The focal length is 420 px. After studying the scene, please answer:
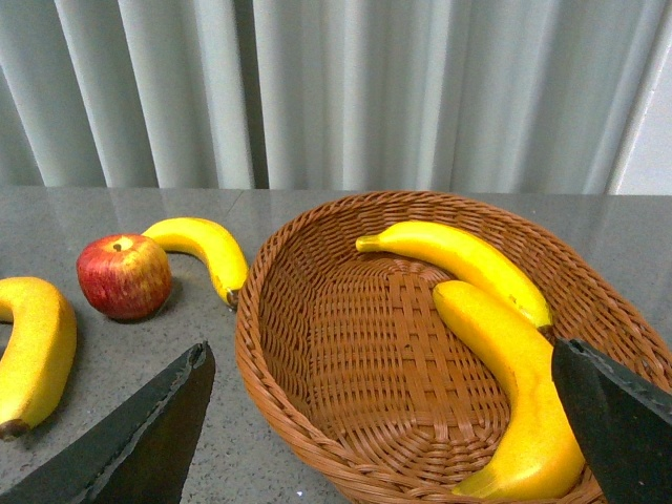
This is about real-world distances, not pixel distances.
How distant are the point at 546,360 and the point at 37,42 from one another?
723mm

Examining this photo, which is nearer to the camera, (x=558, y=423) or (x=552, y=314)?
(x=558, y=423)

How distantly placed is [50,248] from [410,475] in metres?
0.463

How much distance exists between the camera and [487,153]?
645mm

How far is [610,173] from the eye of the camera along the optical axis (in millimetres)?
621

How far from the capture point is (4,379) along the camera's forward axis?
10.20 inches

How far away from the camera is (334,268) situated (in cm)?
40.7

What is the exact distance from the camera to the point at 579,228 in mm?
522

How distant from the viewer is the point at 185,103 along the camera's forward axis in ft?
2.047

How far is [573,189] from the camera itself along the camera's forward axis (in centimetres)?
64.5

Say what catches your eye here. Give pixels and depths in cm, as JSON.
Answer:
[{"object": "apple", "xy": [124, 275], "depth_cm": 33.3}]

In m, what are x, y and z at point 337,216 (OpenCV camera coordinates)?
(0.001, -0.040, 0.415)

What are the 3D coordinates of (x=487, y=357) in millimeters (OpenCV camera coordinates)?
(103, 69, 286)

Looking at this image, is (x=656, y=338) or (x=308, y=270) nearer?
(x=656, y=338)

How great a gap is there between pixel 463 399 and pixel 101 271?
0.946 feet

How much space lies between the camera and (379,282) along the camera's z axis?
0.391m

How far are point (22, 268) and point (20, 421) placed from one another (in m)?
0.256

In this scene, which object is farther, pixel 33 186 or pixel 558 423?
pixel 33 186
